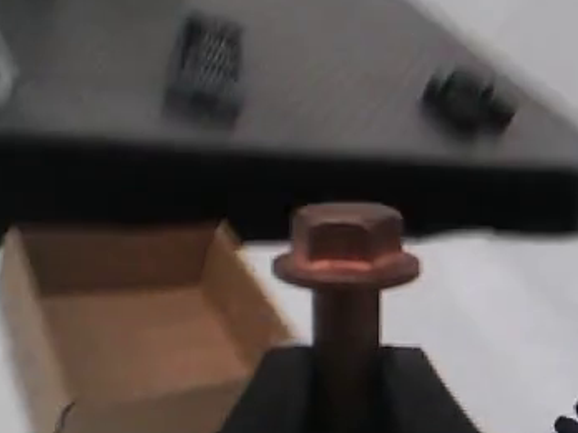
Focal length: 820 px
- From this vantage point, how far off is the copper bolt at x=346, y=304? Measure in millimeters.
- 106mm
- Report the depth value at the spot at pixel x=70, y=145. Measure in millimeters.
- 611mm
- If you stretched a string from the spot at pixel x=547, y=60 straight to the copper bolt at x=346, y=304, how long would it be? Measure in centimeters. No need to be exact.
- 104cm
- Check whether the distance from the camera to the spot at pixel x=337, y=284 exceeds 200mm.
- No
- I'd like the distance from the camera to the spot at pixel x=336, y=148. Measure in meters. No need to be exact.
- 0.73m
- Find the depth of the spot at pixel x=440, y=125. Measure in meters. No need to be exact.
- 0.86m
